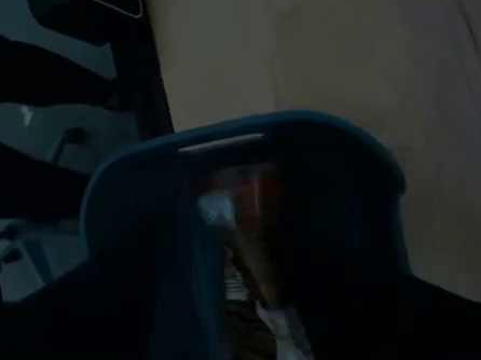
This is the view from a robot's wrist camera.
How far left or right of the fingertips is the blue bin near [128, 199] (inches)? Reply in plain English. My estimate is 1.3 in to the left.
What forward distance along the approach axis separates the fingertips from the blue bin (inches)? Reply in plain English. It's 0.8 in.
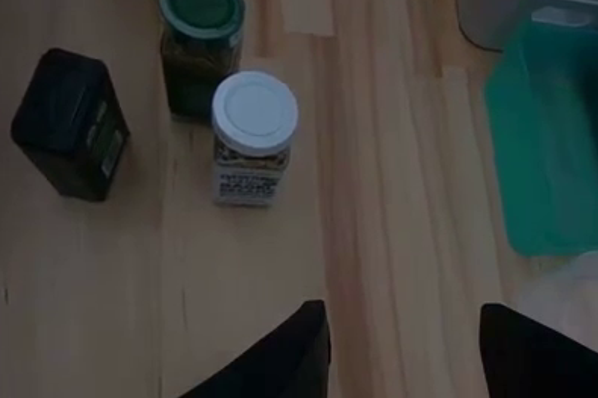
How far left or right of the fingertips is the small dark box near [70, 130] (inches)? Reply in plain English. My estimate is 6.4 in to the left.
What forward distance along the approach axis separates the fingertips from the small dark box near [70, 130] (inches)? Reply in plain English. It's 6.2 in.
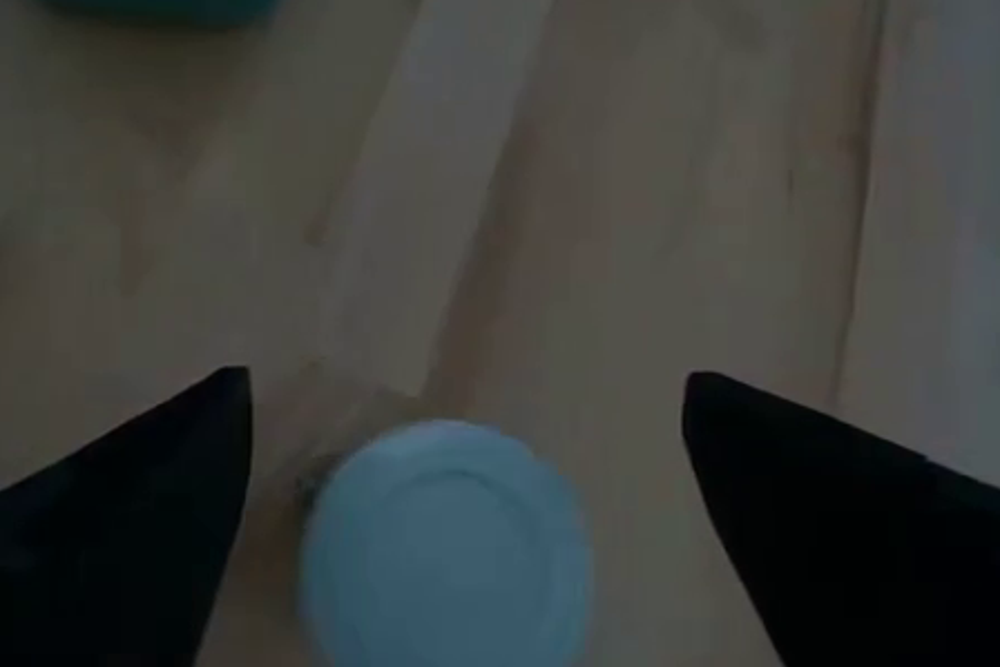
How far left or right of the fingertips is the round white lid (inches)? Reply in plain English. My estimate is 0.2 in to the left.
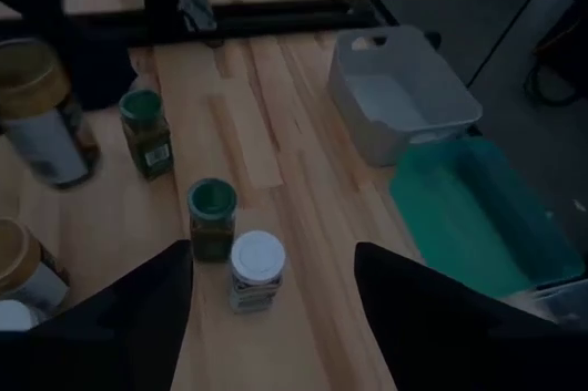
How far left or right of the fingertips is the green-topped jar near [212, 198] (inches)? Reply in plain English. My estimate is 1.6 in to the left.
